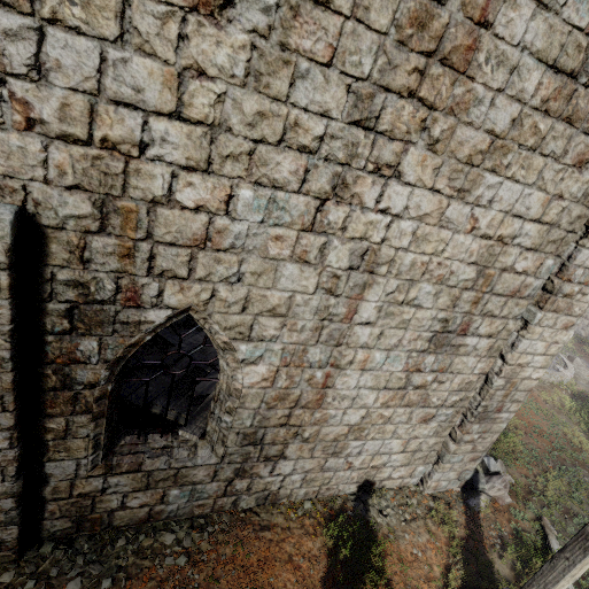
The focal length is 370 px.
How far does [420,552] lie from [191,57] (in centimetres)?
961

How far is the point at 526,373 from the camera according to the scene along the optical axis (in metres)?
7.67

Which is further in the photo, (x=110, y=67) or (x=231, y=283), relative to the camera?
(x=231, y=283)

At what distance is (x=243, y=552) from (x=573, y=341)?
2054 cm

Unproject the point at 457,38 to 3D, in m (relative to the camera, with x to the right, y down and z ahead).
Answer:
(1.89, -2.97, 4.02)

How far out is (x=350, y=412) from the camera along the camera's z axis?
7.23m

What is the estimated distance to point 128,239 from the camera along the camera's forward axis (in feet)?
14.2

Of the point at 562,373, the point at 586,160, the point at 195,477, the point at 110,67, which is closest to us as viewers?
the point at 110,67

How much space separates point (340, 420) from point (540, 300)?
450 centimetres

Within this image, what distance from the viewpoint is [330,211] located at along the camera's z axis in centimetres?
484

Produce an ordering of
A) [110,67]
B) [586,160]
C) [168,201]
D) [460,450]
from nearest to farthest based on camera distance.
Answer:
[110,67]
[168,201]
[586,160]
[460,450]

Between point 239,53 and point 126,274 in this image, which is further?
point 126,274

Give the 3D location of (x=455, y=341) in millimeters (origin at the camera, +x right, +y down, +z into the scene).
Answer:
(3109, 891, 6951)

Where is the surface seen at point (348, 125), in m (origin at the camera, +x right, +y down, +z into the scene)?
(0.65, -2.02, 4.27)

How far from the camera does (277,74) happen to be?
3780 millimetres

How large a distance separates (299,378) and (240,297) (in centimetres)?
198

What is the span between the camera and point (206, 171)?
4.15 metres

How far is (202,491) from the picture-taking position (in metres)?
7.25

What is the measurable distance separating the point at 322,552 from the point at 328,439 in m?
2.21

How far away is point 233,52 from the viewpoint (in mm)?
3582

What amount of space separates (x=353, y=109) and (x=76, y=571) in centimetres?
819

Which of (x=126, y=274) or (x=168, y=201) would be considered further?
(x=126, y=274)

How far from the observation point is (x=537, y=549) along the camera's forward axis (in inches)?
338
